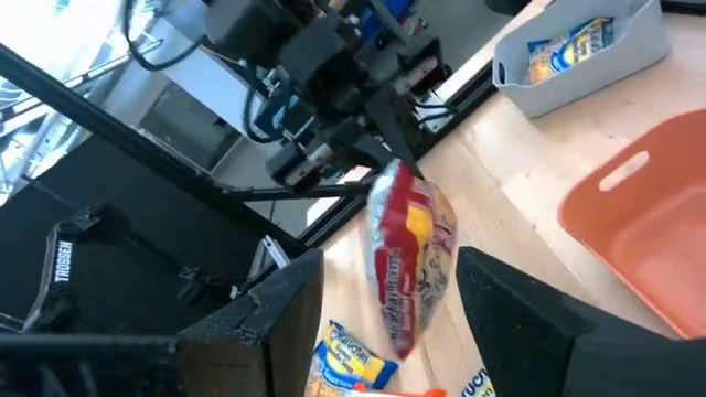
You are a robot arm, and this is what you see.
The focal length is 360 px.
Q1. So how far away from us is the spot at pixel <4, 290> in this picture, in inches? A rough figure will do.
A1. 73 in.

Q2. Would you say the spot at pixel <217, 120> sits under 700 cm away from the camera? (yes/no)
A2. Yes.

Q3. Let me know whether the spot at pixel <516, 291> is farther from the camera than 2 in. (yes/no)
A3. Yes.

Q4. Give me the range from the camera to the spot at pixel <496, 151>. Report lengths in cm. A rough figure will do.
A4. 55 cm.

